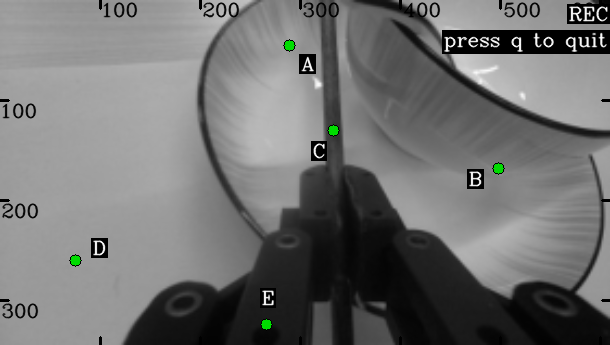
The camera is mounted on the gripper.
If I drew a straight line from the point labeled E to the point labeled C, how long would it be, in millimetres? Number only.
82
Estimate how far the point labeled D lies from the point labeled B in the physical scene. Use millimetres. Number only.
152
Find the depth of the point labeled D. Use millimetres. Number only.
109
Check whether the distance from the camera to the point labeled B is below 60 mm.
No.
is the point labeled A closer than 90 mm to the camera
No.
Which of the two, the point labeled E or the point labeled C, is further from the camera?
point labeled C
